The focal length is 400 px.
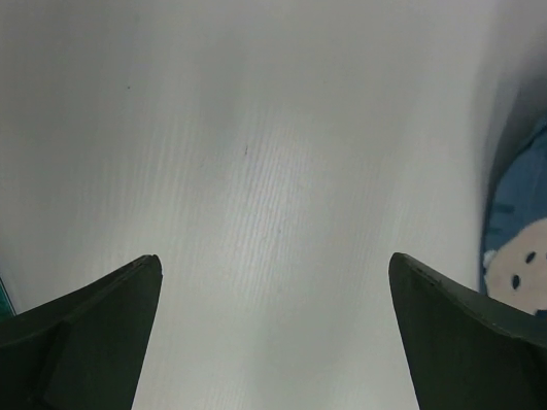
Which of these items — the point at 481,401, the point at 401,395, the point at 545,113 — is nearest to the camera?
the point at 481,401

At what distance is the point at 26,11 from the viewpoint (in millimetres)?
216

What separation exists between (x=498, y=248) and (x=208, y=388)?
28.4cm

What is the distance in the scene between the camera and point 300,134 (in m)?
0.292

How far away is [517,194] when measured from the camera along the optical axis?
351 millimetres

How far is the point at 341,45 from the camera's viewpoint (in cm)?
28.6

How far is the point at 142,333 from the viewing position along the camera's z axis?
0.425 feet

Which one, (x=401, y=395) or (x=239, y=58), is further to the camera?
(x=401, y=395)

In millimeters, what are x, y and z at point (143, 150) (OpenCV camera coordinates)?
(-83, -34, 256)

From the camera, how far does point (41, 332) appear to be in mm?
78

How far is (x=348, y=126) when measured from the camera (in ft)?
0.998

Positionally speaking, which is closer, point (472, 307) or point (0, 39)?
point (472, 307)

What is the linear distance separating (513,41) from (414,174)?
14.1 centimetres

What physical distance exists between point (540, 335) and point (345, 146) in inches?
9.56

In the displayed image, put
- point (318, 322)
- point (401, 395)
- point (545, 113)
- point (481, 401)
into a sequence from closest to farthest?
point (481, 401) < point (318, 322) < point (545, 113) < point (401, 395)

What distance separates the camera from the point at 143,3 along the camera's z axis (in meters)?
0.235

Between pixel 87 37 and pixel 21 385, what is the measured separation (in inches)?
8.45

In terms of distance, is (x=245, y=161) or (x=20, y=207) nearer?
(x=20, y=207)

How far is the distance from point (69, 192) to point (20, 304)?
0.263ft

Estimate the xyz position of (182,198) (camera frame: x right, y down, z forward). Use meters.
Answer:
(-0.062, -0.005, 0.273)

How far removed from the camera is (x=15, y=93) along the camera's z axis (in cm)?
22.4

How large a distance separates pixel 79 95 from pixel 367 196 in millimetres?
218

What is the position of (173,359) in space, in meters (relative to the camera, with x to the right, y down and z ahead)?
(-0.076, 0.117, 0.302)
